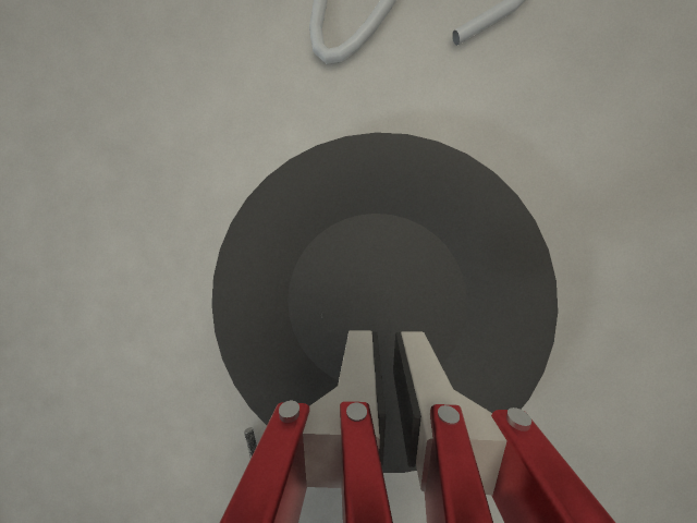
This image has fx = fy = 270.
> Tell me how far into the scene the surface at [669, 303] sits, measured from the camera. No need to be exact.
5 inches
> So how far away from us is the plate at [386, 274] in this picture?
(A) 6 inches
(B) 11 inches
A
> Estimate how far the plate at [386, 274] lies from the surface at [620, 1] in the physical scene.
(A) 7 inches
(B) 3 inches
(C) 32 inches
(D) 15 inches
A
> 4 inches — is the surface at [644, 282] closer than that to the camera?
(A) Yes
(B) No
B
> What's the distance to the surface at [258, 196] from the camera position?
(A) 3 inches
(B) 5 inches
B
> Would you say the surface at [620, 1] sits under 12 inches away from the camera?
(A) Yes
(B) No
A
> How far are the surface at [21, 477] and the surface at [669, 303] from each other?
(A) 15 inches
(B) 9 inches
A
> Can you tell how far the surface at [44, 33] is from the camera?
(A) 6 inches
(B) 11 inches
A
